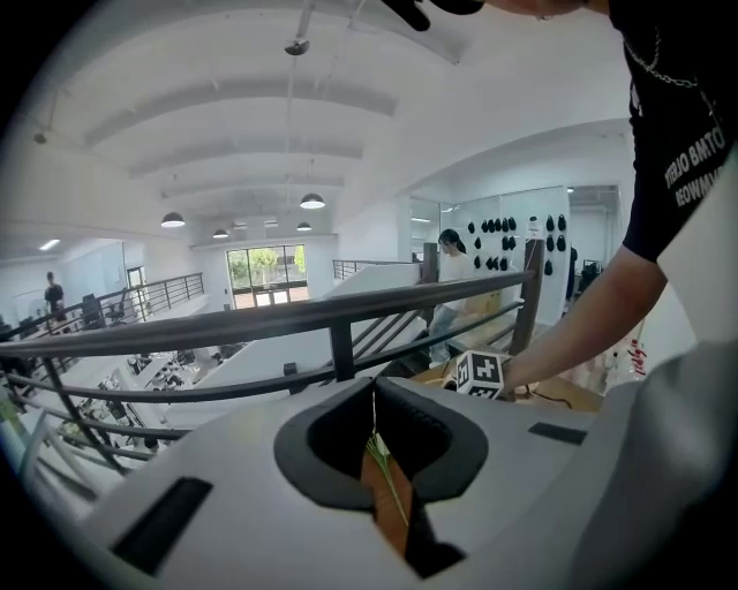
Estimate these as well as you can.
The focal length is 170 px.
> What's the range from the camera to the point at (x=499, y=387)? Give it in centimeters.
about 23.2 cm
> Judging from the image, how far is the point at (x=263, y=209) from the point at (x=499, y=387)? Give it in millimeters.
about 6625 mm
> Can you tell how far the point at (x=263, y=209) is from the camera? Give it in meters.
about 4.859 m
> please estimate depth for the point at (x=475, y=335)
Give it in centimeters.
about 228.2 cm
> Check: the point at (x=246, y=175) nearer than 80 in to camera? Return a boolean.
false
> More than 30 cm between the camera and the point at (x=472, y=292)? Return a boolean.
true
